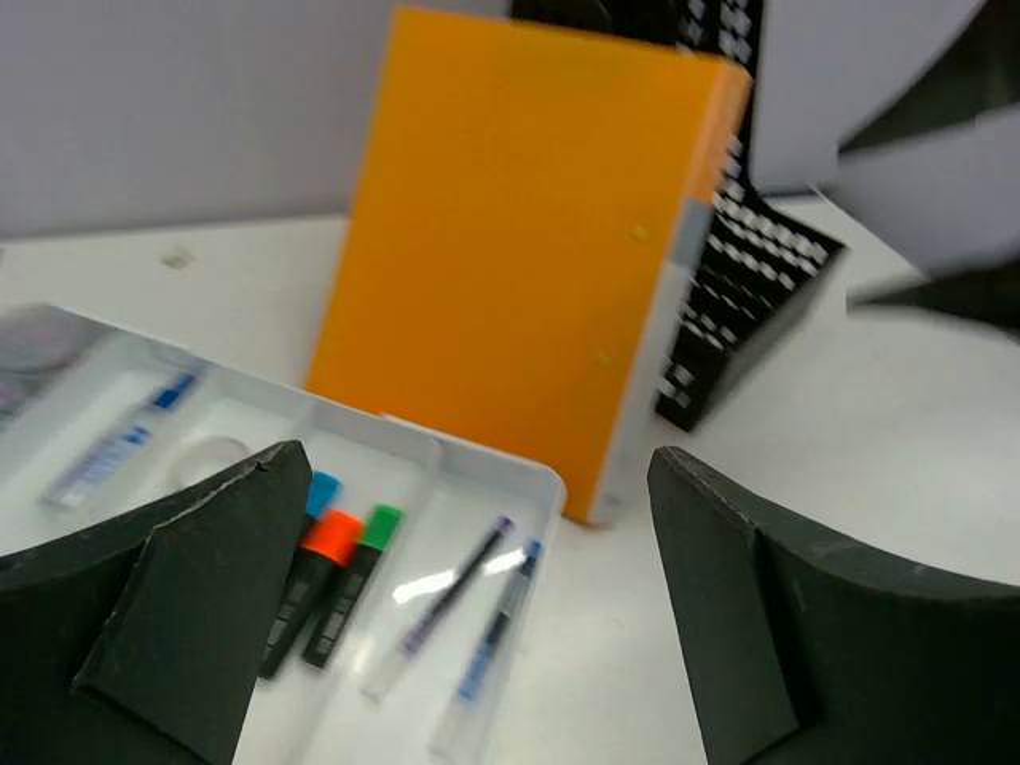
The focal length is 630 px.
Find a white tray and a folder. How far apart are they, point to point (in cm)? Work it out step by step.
White tray: at (451, 485), depth: about 45.1 cm
Folder: at (544, 160), depth: about 41.9 cm
Gap in the image plane: about 23.2 cm
Depth gap = 45.1 - 41.9 = 3.2 cm
Straight-line distance = sqrt(gap in the image plane^2 + depth gap^2) = sqrt(23.2^2 + 3.2^2) = 23.4 cm
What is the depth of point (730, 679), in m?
0.097
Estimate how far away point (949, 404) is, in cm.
59.1
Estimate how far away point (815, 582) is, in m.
0.071
